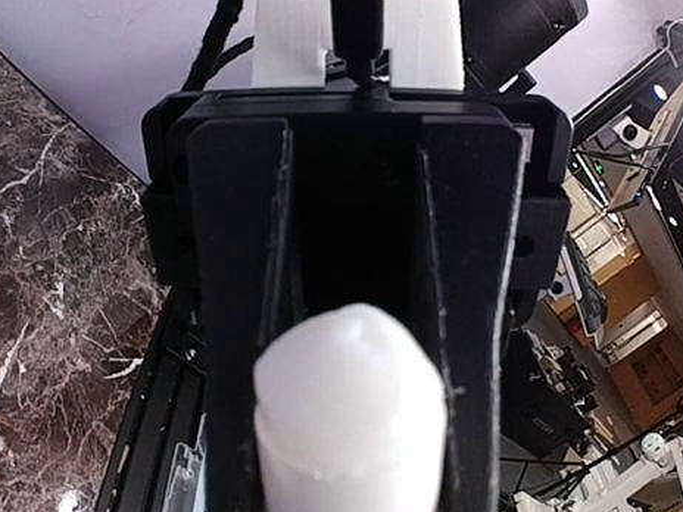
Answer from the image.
Along the camera's viewing axis, the surface at [570, 2] is 6.0 inches out.
Looking through the camera, the surface at [122, 136] is about 27.0 inches away.
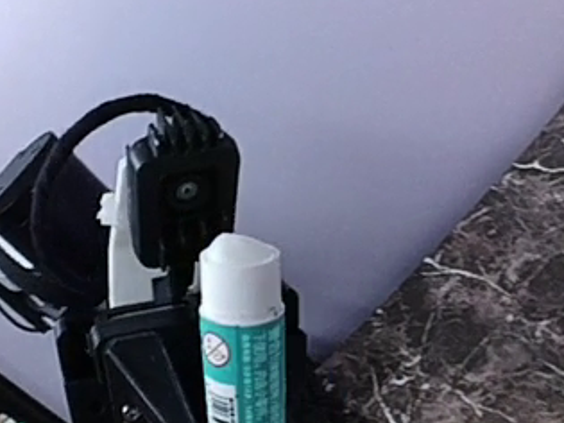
Along the camera's viewing axis, the surface at [453, 151] is 29.6 inches out.
Looking through the camera, the surface at [86, 257] is about 11.0 inches away.
